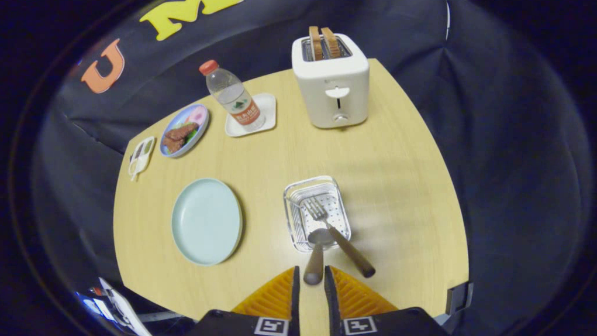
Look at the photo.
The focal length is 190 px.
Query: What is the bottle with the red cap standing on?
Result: It is standing on a small white tray.
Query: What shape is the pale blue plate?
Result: Round
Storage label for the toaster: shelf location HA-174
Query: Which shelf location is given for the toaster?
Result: HA-174
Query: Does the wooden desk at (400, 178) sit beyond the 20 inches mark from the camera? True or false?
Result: False.
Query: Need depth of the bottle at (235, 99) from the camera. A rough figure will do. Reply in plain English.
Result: Approximately 13 inches.
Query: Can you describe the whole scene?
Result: A light wooden table holds a white toaster with bread in it, a bottle with a red cap, a plate of food, an empty pale blue plate and a small basket with utensils resting on it. Dark fabric surrounds the table, with colourful letters on it at the top left. The gripper's orange and black fingers show at the bottom edge.
